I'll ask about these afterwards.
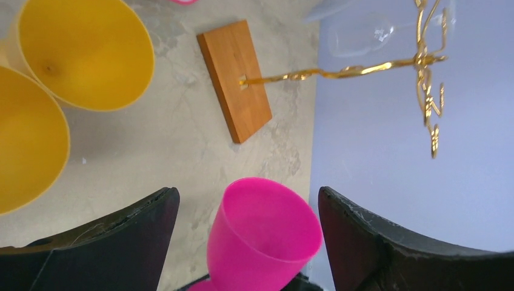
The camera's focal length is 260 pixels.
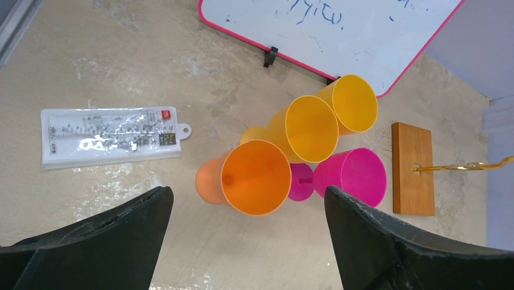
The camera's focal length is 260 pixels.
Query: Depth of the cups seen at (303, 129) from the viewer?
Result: roughly 38.8 centimetres
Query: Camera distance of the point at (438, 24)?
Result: roughly 47.5 centimetres
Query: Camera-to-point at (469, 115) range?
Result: roughly 77.8 centimetres
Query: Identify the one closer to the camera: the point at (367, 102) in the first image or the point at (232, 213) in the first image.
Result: the point at (232, 213) in the first image
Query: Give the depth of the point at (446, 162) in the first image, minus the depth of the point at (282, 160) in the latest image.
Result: 32.2 centimetres
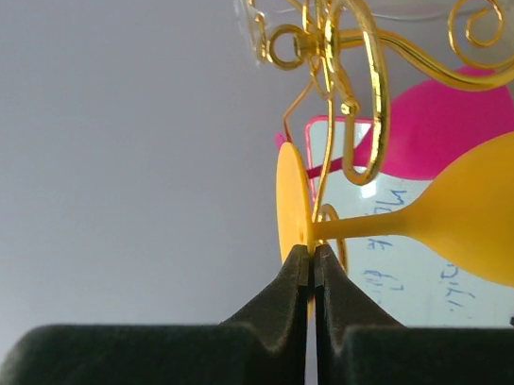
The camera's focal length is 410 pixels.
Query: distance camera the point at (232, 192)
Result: roughly 65.0 centimetres
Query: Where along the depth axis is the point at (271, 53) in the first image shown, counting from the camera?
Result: roughly 60.6 centimetres
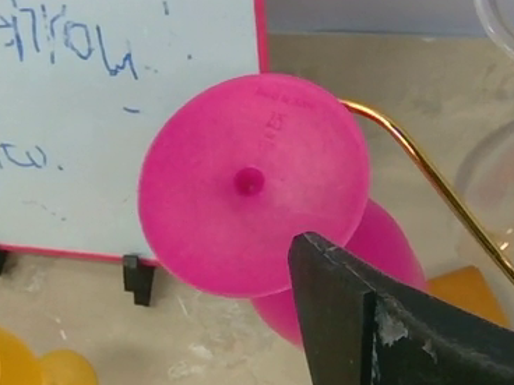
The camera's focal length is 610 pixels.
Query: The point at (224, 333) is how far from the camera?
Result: roughly 50.9 centimetres
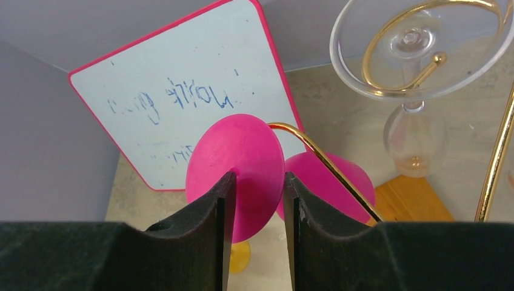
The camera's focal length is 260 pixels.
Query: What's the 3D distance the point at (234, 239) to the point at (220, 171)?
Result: roughly 4.0 centimetres
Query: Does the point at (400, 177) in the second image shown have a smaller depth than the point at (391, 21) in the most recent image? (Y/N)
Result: N
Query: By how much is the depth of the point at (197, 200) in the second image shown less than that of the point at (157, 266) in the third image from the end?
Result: 29.2 centimetres
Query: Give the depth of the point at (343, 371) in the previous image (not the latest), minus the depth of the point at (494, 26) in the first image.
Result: -45.3 centimetres
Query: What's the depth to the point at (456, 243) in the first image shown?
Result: roughly 61.6 centimetres
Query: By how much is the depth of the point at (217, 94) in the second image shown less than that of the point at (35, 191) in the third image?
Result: 15.9 centimetres
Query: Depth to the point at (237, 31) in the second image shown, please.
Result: roughly 45.4 centimetres
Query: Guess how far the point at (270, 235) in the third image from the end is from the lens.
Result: roughly 70.5 centimetres
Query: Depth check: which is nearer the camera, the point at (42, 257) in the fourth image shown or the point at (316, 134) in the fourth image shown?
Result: the point at (316, 134) in the fourth image shown
